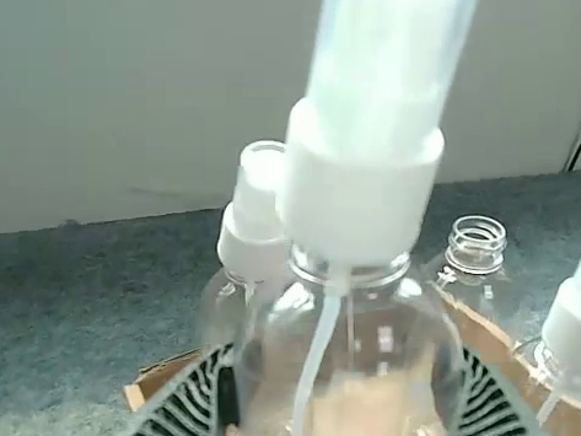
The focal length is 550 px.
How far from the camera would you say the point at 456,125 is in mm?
443

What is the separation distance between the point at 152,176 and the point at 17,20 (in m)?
0.12

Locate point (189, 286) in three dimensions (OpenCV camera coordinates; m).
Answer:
(-0.061, 0.042, 0.343)

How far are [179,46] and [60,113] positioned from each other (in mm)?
88

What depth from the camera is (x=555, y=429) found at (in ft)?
0.49

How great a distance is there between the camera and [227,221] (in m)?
0.17

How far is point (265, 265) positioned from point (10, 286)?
0.23 m

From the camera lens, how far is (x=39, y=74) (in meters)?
0.36

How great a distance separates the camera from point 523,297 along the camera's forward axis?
12.90 inches

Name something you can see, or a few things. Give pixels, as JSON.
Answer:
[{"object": "capped bottle", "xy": [354, 410]}]

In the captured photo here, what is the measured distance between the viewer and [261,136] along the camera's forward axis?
41.2cm

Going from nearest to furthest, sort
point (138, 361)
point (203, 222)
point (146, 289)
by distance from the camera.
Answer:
point (138, 361) < point (146, 289) < point (203, 222)

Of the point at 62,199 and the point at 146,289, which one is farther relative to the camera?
the point at 62,199

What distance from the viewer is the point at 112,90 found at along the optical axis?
1.225 feet

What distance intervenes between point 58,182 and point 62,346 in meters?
0.14

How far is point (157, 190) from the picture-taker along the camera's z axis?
0.41 meters

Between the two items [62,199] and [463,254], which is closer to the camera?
[463,254]

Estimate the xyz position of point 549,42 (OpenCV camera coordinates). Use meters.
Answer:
(0.201, -0.136, 0.422)
